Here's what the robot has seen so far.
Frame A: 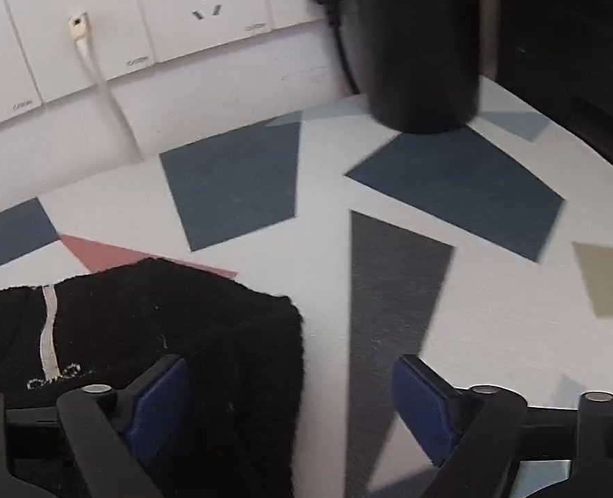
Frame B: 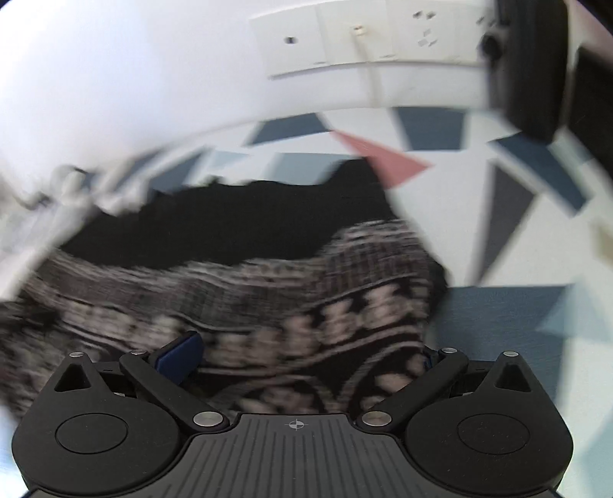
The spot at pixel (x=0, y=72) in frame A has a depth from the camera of 0.288 metres.
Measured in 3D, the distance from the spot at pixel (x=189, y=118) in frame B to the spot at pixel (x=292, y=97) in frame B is 0.167 metres.
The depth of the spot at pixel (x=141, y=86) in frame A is 0.335 metres.
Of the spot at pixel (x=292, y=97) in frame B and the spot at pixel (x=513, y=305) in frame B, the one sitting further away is the spot at pixel (x=292, y=97) in frame B.
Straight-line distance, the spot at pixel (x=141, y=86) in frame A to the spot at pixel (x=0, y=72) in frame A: 0.103 metres.
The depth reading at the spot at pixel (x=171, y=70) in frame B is 0.322 metres.
